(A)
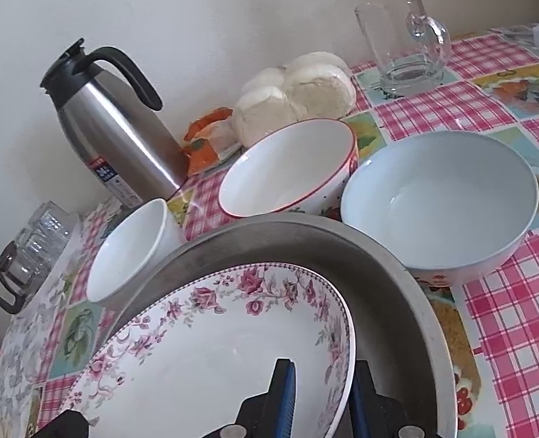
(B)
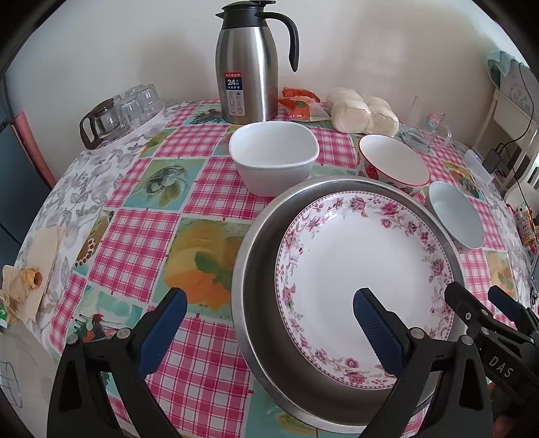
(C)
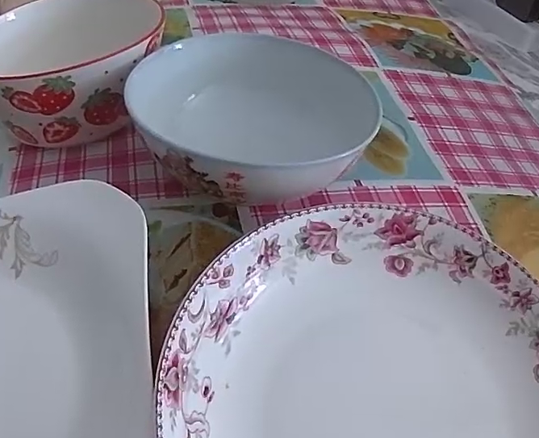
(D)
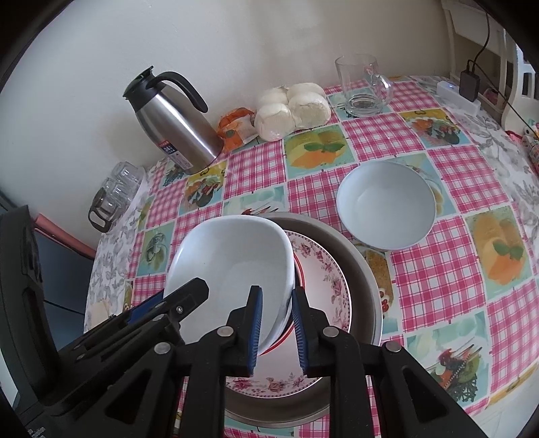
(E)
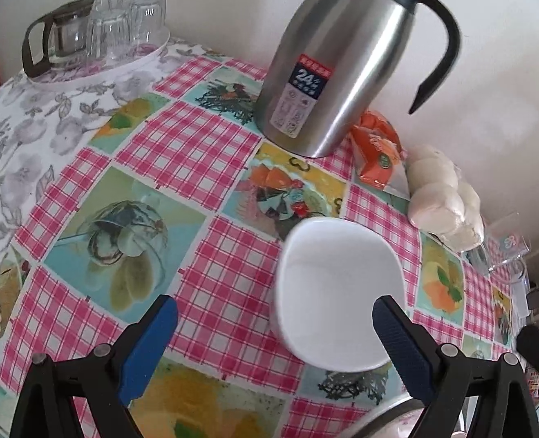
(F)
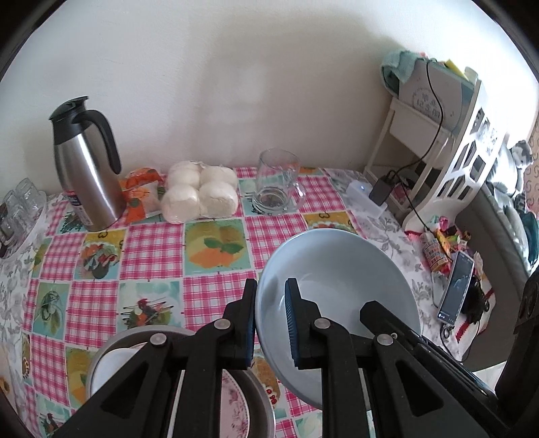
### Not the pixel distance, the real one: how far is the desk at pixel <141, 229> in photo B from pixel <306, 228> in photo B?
215 mm

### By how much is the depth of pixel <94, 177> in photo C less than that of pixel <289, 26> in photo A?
255 mm

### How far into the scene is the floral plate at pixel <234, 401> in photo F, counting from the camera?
178 mm

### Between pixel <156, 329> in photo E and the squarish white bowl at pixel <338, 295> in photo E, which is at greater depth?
the squarish white bowl at pixel <338, 295> in photo E

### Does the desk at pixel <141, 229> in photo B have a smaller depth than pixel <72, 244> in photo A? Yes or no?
yes

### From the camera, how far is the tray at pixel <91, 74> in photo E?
248 mm

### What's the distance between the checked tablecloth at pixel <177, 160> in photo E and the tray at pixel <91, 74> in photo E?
223 mm

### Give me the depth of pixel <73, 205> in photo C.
197 mm

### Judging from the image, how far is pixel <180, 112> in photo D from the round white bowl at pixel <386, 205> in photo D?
412 mm

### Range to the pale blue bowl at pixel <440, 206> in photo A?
193 mm

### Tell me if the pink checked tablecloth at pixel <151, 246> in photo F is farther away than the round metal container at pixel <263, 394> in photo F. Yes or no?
yes

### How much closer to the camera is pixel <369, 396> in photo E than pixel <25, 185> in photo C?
59 mm

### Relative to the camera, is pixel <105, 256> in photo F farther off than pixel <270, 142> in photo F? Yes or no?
no

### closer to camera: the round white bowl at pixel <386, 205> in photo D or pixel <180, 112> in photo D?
the round white bowl at pixel <386, 205> in photo D

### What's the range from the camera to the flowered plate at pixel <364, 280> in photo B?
175 mm

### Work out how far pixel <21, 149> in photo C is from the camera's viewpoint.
265 mm

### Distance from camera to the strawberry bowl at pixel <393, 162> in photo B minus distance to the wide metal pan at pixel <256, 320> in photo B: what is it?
136 mm

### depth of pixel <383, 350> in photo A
129 mm

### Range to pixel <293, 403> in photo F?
212 mm

